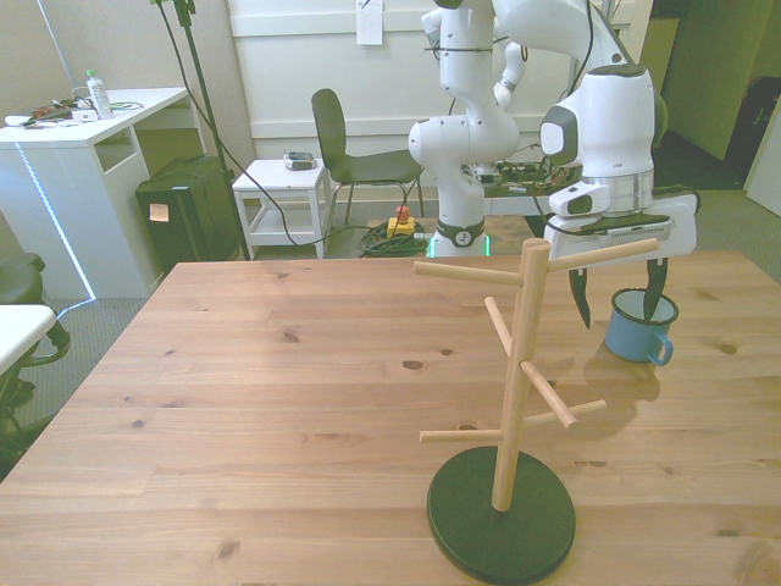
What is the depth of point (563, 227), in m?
0.65
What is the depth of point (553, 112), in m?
0.67
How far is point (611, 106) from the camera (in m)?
0.58
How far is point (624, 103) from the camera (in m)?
0.57
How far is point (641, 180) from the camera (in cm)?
60.2
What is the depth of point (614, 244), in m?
0.66
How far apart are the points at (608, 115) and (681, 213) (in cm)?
17.0
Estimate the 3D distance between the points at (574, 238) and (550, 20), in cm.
33.9
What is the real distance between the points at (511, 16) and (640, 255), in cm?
41.1
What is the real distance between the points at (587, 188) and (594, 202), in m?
0.02
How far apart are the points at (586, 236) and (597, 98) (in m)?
0.17
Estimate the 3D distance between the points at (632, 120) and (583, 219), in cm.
13.0
